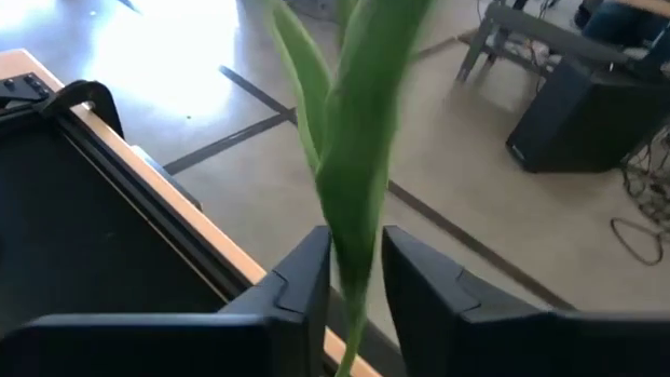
Less than 0.8 metres from the camera: is that where the spot at (209, 164) is? Yes or no?
=> no
For this image, determine the depth of the spot at (441, 27). Use metres. Answer in a sentence.
=> I'd estimate 3.29 metres.
Need the farther of the spot at (568, 280) and the spot at (569, 11) from the camera. Answer in a sentence.
=> The spot at (569, 11) is farther.
Tell me if the spot at (263, 48) is nearer to the camera than 1 metre. Yes or no?
=> no
Q: distance between the spot at (263, 48) and the spot at (569, 11) (metres)? Tell me briefly.
=> Somewhere around 2.19 metres.
